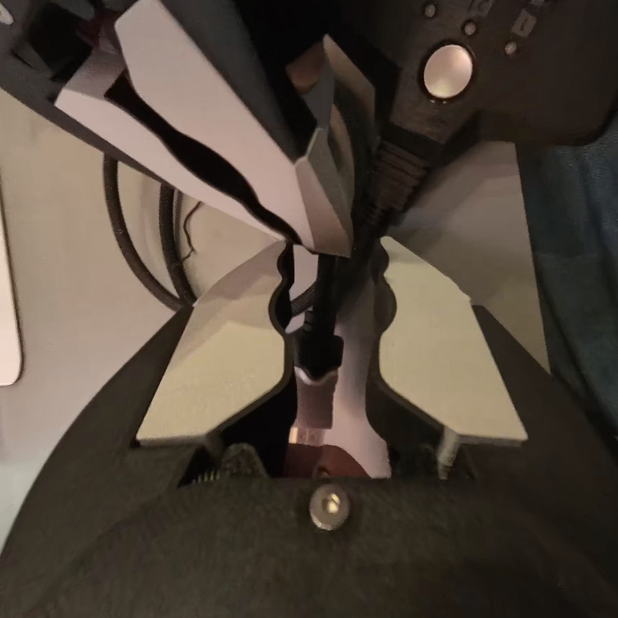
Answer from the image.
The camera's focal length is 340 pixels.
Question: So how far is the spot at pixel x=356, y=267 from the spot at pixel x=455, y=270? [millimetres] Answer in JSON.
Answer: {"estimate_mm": 41}

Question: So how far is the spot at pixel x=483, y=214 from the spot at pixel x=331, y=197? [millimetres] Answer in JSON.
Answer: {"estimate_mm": 61}

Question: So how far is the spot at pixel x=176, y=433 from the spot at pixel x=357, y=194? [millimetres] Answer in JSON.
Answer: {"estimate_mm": 111}

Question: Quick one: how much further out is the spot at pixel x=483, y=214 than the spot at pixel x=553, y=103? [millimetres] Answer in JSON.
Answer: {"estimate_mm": 29}

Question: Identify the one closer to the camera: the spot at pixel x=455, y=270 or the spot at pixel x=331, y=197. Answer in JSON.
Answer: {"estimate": "spot at pixel x=331, y=197"}

